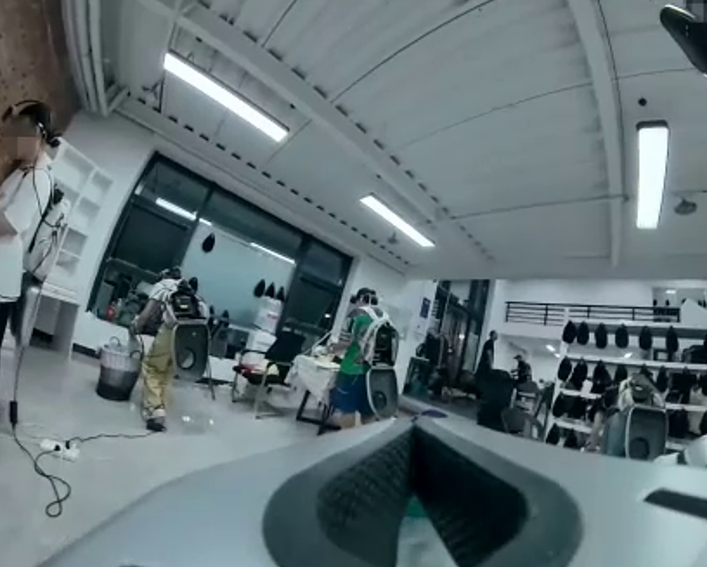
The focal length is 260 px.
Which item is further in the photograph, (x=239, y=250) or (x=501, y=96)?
(x=239, y=250)

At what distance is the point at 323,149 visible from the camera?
8.971 ft

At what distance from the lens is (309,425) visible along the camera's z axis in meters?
2.661

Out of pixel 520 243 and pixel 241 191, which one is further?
pixel 241 191

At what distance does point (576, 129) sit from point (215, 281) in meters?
4.272

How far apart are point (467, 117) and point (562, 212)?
5.057 ft

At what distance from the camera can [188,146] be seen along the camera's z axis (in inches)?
117.59

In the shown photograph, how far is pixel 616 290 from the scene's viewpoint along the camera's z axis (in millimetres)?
4426

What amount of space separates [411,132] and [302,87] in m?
0.988

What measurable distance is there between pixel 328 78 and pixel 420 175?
1.321 m

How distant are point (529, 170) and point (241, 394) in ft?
12.962

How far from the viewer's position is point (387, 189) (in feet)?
10.107

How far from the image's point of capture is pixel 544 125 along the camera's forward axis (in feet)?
4.785

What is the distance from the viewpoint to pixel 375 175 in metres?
2.888

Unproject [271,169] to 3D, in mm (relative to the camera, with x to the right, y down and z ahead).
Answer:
(-1130, -1515, 3385)

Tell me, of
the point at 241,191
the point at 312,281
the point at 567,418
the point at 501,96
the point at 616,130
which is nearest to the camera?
the point at 616,130

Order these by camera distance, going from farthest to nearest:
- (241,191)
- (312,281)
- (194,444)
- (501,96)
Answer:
(312,281)
(241,191)
(194,444)
(501,96)

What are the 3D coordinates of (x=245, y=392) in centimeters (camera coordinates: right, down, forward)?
(-134.9, 129.9, 302.0)

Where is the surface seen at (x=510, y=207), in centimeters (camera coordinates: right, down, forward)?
(171.2, -88.2, 251.7)

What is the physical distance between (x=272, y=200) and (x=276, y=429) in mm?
2936

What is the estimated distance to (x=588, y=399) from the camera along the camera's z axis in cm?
187.5

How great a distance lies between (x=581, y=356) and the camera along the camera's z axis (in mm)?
2095

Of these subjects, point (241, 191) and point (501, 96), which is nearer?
point (501, 96)
